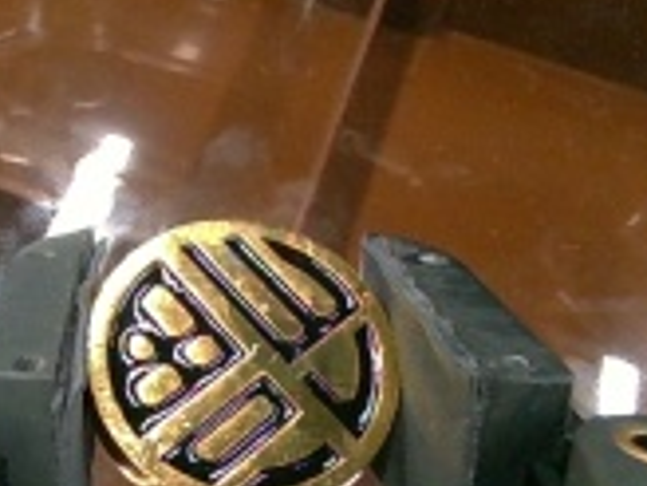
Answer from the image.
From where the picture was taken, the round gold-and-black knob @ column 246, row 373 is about 3.5 inches away.
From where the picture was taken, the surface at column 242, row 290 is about 3.6 inches away.
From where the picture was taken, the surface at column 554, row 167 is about 9.4 inches away.
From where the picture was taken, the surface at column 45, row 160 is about 8.1 inches away.
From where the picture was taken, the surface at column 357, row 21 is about 9.8 inches away.
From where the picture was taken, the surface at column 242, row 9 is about 9.6 inches away.
